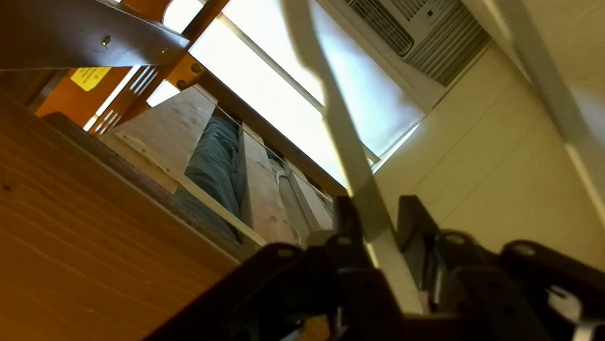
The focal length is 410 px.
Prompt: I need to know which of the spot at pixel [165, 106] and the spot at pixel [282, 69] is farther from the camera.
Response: Between the spot at pixel [165, 106] and the spot at pixel [282, 69], the more distant from the lens is the spot at pixel [282, 69].

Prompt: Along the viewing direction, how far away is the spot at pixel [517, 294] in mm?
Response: The camera sees the spot at pixel [517, 294] at a depth of 95 mm.

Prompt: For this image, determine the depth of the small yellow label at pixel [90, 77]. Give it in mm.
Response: The range from the camera to the small yellow label at pixel [90, 77] is 729 mm.

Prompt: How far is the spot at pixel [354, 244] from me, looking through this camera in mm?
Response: The estimated depth of the spot at pixel [354, 244] from the camera is 125 mm.

